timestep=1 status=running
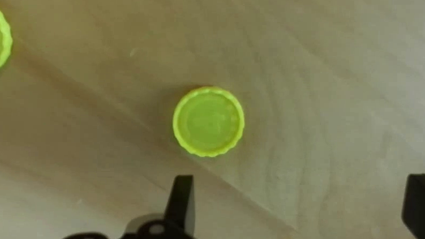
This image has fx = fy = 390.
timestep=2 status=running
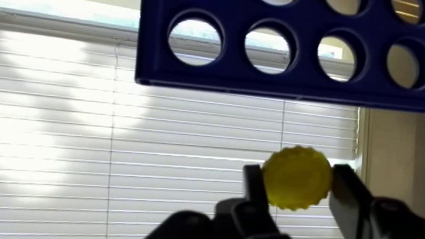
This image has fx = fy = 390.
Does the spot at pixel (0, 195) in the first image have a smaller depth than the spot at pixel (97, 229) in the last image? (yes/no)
Yes
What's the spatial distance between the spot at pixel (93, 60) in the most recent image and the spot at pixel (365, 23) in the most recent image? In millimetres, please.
604 mm
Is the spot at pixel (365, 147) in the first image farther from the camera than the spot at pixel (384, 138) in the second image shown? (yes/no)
No
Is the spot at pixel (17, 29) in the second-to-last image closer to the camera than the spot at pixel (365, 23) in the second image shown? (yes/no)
Yes
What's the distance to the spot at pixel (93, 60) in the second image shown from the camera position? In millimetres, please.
719 mm
